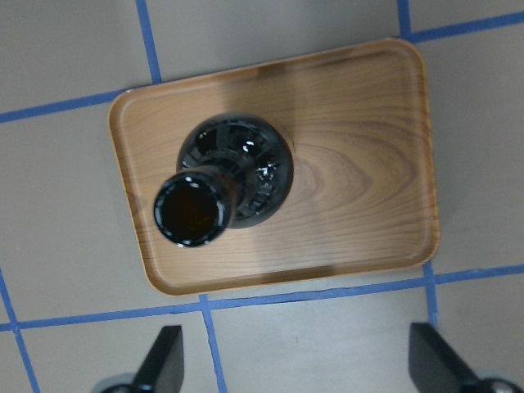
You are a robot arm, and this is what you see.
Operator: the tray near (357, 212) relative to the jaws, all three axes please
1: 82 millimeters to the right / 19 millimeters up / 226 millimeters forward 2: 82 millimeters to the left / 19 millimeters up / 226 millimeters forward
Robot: 1
